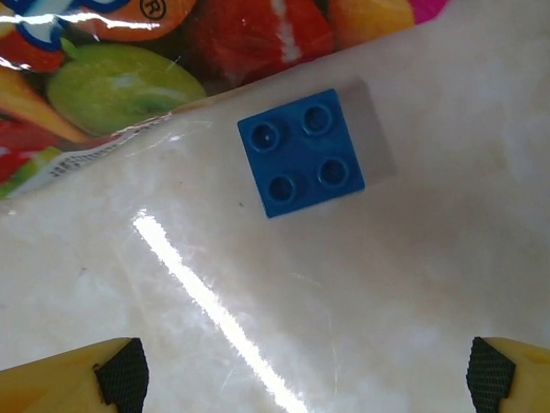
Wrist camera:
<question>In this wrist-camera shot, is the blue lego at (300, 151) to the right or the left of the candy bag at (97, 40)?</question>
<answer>right</answer>
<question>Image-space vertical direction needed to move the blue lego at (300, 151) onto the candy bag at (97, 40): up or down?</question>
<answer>up</answer>
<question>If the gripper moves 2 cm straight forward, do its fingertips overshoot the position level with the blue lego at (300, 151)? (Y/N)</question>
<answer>N</answer>
